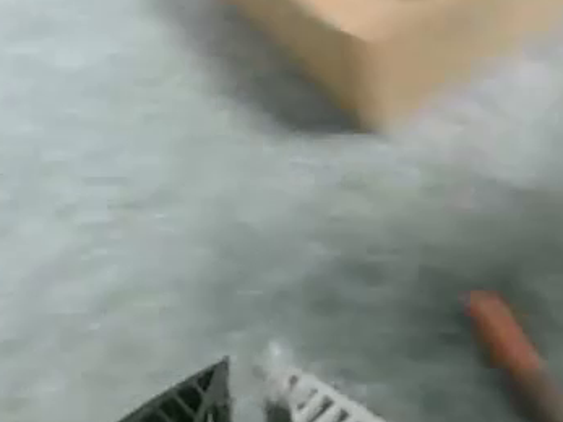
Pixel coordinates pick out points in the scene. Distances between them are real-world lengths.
Straight-line distance, pixel <352, 348> to pixel <398, 400>: 0.024 m.
Pixel <349, 101> sits 0.297 m from the camera.
The estimated distance from pixel <120, 299> to pixel <252, 304> is 0.053 m.
